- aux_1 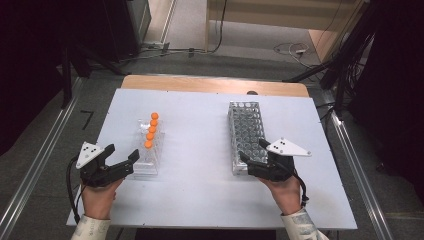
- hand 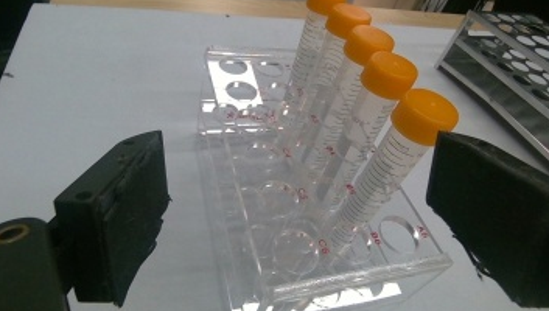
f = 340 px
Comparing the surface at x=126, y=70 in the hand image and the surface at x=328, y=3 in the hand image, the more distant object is the surface at x=126, y=70 in the hand image.
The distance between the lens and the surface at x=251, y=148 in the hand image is 16.0 centimeters.
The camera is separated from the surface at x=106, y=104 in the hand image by 25.6 centimeters.
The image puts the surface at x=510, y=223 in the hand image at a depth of 7.7 centimeters.
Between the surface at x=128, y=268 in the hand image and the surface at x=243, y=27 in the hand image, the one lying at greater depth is the surface at x=243, y=27 in the hand image.
